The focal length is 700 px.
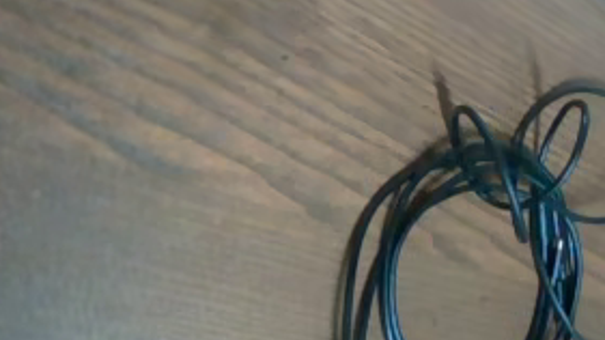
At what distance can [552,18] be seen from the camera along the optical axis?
1.432ft

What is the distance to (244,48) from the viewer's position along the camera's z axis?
0.341 metres

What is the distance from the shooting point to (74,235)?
1.000 ft

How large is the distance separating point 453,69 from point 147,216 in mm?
189

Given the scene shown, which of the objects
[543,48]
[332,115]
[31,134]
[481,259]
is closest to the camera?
[31,134]

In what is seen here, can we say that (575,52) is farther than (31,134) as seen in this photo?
Yes

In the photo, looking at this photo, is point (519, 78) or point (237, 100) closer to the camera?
point (237, 100)

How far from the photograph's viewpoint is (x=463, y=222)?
0.399m

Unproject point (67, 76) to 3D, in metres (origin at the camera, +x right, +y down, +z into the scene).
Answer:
(-0.091, -0.037, 0.306)

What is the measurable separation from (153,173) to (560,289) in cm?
26.7

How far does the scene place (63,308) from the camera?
0.991 feet

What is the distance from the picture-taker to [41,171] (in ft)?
0.987

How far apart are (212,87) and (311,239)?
8.7 centimetres

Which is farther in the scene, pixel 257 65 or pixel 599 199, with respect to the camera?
pixel 599 199

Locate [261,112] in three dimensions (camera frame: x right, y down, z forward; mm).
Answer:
(-17, -26, 344)

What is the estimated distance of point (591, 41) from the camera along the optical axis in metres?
0.454

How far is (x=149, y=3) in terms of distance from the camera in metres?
0.322

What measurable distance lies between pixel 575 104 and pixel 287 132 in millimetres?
212

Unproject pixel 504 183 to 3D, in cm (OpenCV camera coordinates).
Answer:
(12.1, 0.8, 40.4)

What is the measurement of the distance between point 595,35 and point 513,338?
0.701 feet

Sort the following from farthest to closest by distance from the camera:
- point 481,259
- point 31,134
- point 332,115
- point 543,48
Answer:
point 543,48 > point 481,259 > point 332,115 > point 31,134

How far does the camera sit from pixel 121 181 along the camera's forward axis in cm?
31.4

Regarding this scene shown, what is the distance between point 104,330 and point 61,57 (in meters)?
0.113
